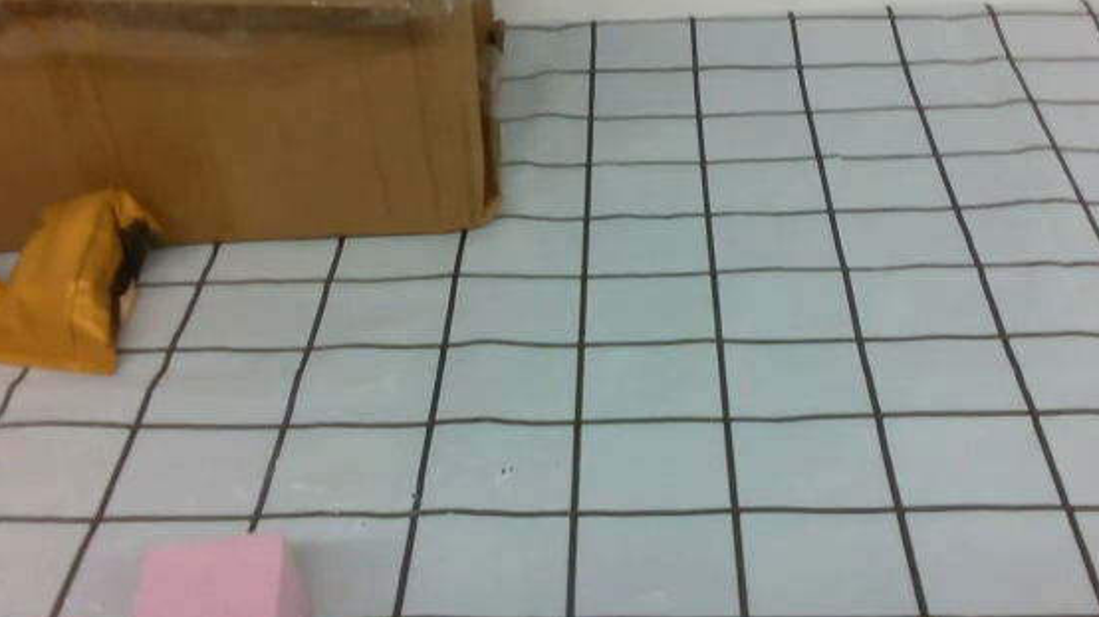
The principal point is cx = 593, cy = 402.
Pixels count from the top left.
[request] What is the 3D position of the orange packet relative to the camera, given as x, y, z in inches with axes x right, y down, z forward?
[reply] (-7.0, -1.7, 16.4)
